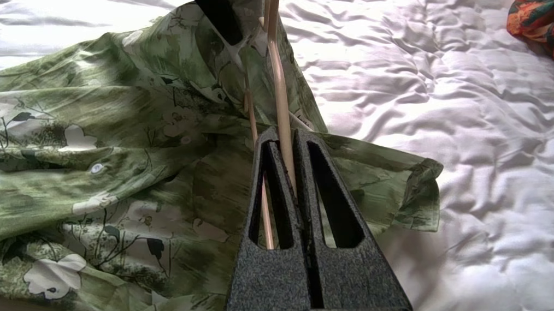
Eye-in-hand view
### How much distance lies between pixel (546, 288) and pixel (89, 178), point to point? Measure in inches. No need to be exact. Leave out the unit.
20

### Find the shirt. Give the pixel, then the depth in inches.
(75, 174), 14 in

